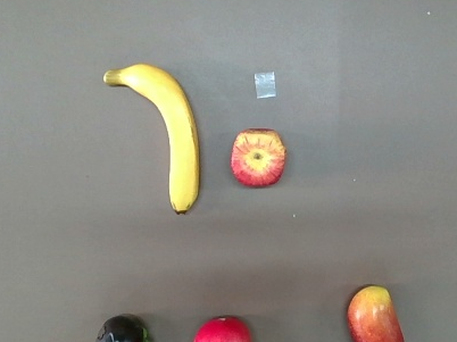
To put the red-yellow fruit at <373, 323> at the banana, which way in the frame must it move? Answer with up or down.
up
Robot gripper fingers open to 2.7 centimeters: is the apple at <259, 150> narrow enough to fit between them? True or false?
false
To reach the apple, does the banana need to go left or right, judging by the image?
right
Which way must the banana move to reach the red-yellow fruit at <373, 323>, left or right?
right
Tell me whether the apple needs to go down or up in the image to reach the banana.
up
